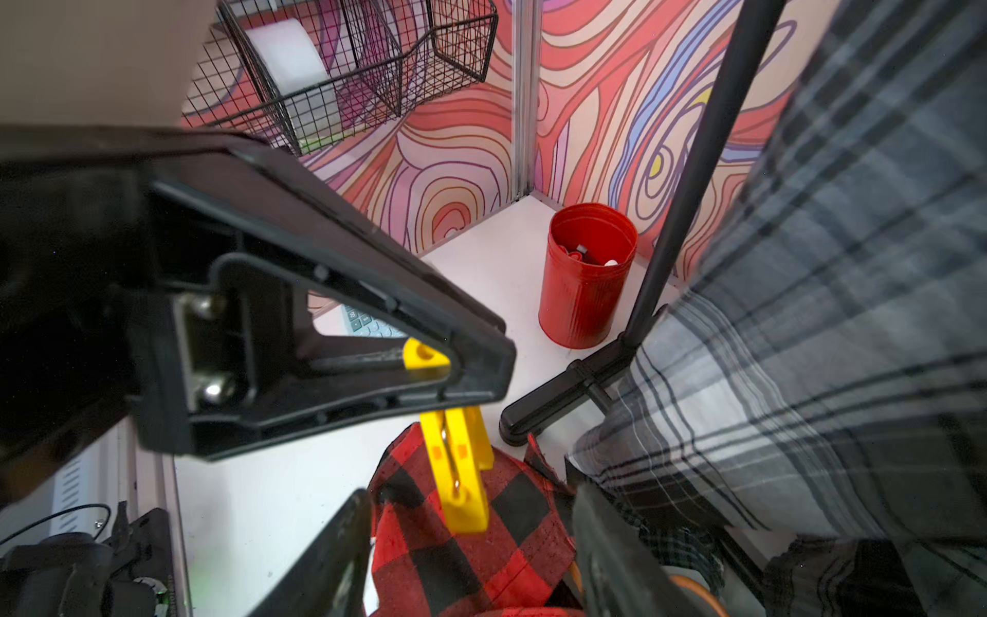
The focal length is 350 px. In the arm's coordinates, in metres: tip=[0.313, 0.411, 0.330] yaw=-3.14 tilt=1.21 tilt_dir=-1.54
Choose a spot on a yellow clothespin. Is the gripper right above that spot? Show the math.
Yellow clothespin: pixel (457, 442)
Going straight down, the gripper lands at: (480, 509)
Offset right in the picture ≈ -0.006 m
Offset up in the picture ≈ 0.013 m
Picture right, in the arm's axes = (cos(yaw), sin(yaw)) = (cos(-3.14), sin(-3.14)) = (-1.000, -0.002)
Picture up, in the arm's axes = (-sin(yaw), cos(yaw)) = (0.002, -1.000)
Move = offset right · picture right + offset up · picture up = -0.006 · (-1.000, -0.002) + 0.013 · (0.002, -1.000) = (0.006, -0.013) m
Target = tip + move = (0.313, 0.411) + (0.006, -0.013) = (0.319, 0.398) m
Length of the move = √(0.006² + (-0.013)²) = 0.014 m
Lined up (within 0.02 m)? 0.014 < 0.02, so yes
